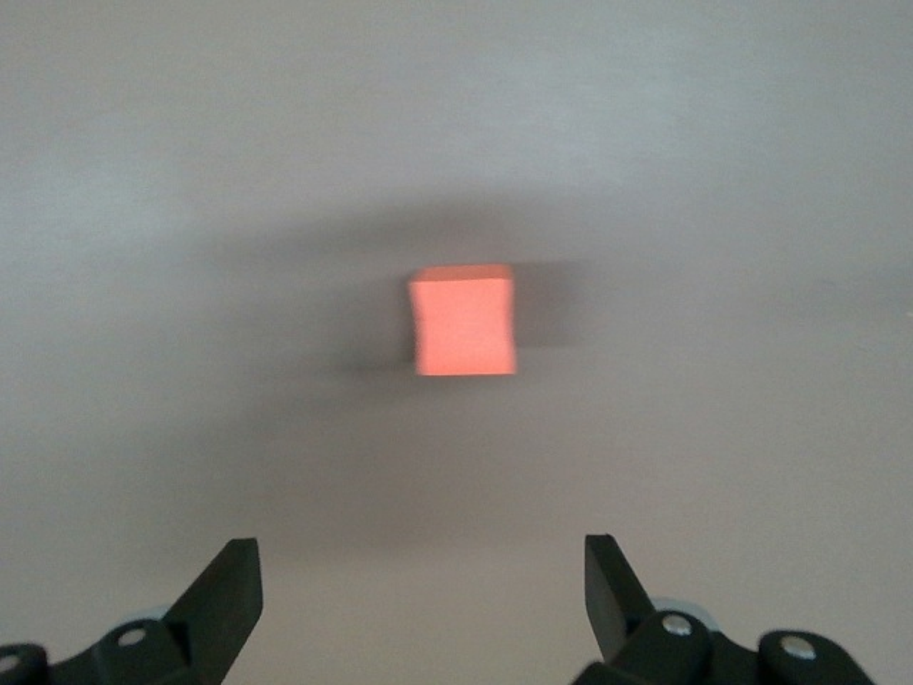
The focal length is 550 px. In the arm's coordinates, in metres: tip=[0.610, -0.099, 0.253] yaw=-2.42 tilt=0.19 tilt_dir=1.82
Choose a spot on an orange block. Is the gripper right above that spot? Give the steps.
Orange block: at (461, 303)
Where the gripper would land: (466, 349)
Error right in the image ≈ -0.003 m
Error up in the image ≈ 0.030 m
Image right, in the arm's axes = (cos(yaw), sin(yaw)) = (cos(-2.42), sin(-2.42)) = (-0.751, -0.661)
Image up, in the arm's axes = (-sin(yaw), cos(yaw)) = (0.661, -0.751)
Move = error right × image right + error up × image up = -0.003 × (-0.751, -0.661) + 0.030 × (0.661, -0.751) = (0.022, -0.021) m
Goal = tip + move = (0.610, -0.099) + (0.022, -0.021) = (0.632, -0.120) m
Distance to move = √(0.022² + (-0.021)²) = 0.030 m
Lined up (within 0.02 m)? 0.030 ≥ 0.02, so no
